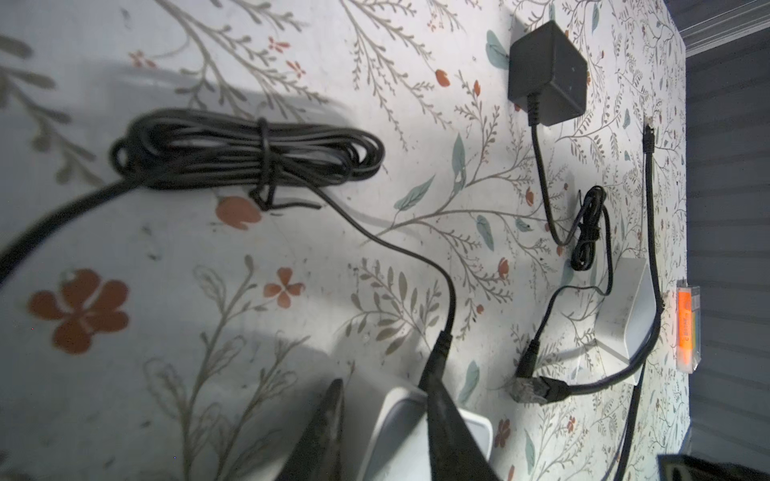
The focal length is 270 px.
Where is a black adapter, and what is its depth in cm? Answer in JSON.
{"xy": [546, 67], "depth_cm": 14.9}
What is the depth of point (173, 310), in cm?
7.3
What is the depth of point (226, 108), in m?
0.08
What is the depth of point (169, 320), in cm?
7.2
